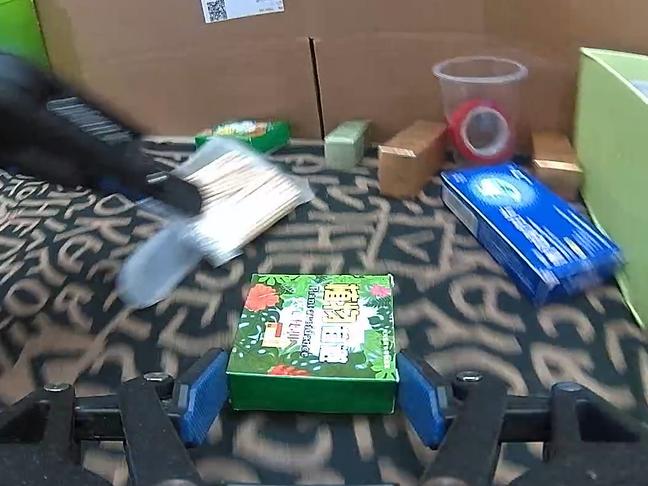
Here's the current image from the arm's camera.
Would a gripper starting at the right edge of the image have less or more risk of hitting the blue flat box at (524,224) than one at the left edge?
More.
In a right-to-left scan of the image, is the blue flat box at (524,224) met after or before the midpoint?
Before.
